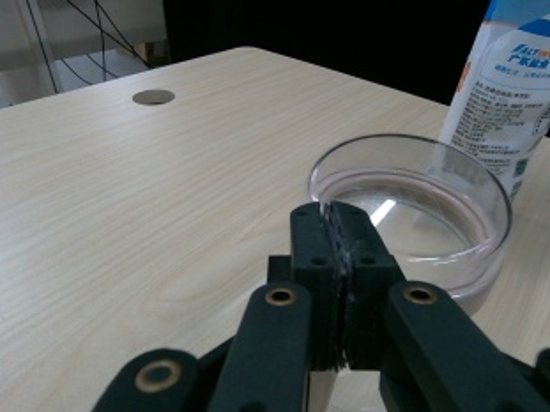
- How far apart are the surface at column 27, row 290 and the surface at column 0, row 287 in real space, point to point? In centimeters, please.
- About 1.6 centimeters.
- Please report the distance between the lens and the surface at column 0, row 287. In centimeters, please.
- That's 23.2 centimeters.
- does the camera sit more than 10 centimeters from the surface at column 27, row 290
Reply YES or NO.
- YES
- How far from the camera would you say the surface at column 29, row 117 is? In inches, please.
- It's about 16.0 inches away.
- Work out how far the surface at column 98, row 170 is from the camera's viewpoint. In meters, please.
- Roughly 0.333 meters.
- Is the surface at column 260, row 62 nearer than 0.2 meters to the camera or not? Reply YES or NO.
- NO
